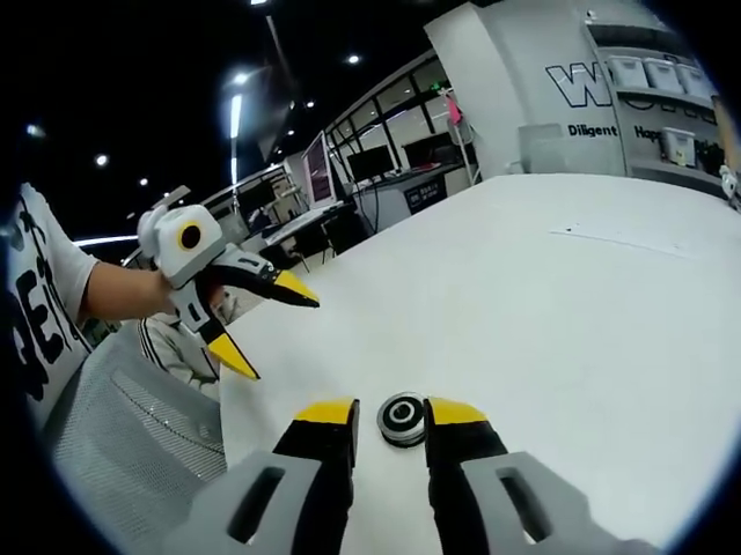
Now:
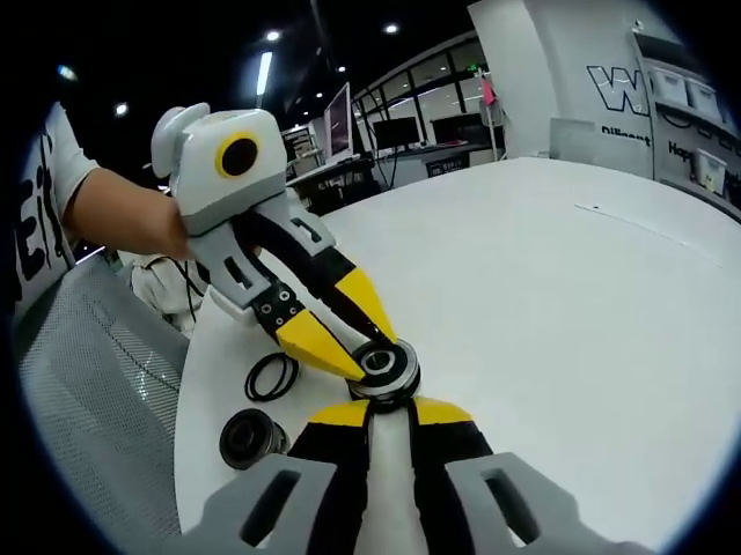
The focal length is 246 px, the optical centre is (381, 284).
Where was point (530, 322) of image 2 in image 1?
[506, 360]
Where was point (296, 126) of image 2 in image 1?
[272, 165]
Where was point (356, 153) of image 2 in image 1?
[339, 199]
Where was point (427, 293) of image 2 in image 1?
[423, 345]
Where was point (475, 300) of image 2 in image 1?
[461, 347]
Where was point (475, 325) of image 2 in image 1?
[463, 370]
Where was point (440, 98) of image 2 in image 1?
[408, 121]
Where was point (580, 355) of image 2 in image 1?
[547, 382]
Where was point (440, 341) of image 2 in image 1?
[437, 386]
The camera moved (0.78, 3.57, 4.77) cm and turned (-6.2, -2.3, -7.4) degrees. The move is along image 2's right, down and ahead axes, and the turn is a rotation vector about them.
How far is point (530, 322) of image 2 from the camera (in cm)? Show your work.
Match in image 1: (506, 360)
Lens distortion: too large to triangulate
Depth ~ 14.6 cm
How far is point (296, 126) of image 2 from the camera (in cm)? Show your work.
Match in image 1: (272, 165)
Lens distortion: too large to triangulate
Depth ~ 398.3 cm
